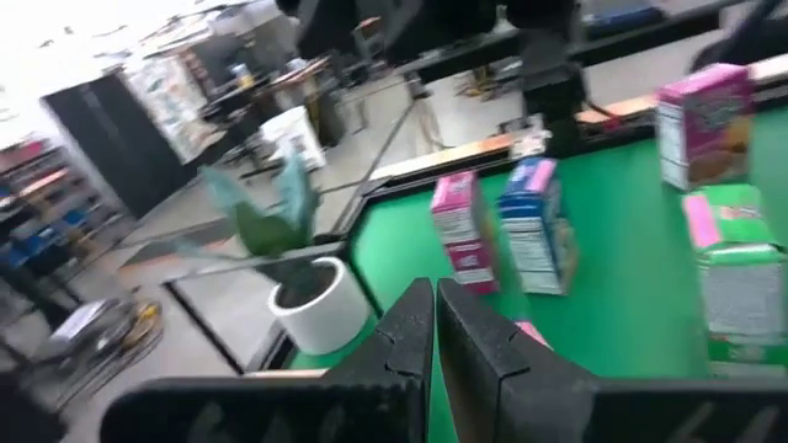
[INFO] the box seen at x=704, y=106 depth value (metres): 0.410
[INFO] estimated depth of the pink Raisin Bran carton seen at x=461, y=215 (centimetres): 39.5
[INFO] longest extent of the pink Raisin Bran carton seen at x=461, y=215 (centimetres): 13.7
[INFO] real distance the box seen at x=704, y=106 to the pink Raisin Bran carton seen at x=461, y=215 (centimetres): 28.1
